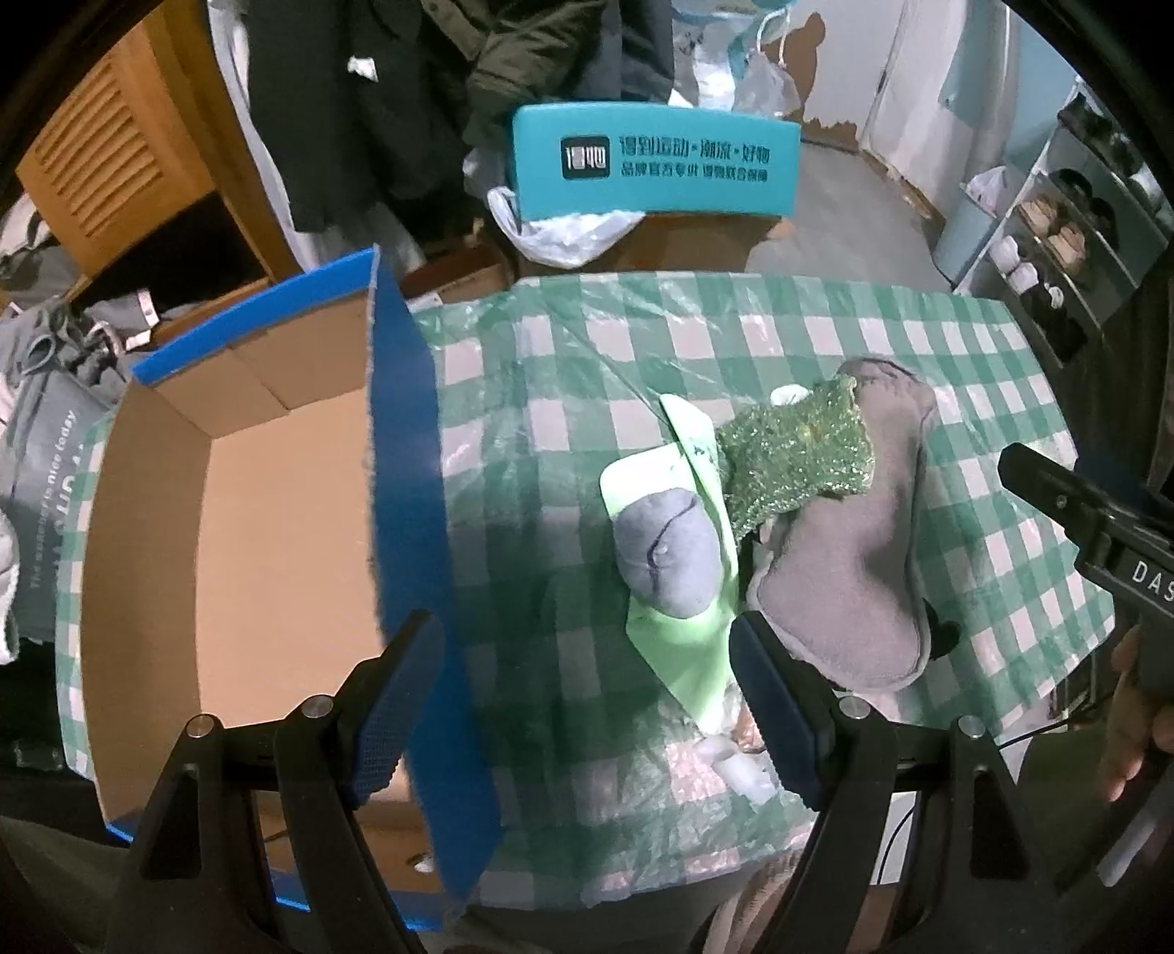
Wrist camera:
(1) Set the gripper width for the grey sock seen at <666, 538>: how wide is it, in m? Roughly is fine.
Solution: 0.05 m
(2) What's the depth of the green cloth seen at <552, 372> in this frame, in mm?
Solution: 279 mm
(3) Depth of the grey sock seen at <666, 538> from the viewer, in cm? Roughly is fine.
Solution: 20 cm
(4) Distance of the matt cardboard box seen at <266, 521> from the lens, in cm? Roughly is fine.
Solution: 26 cm
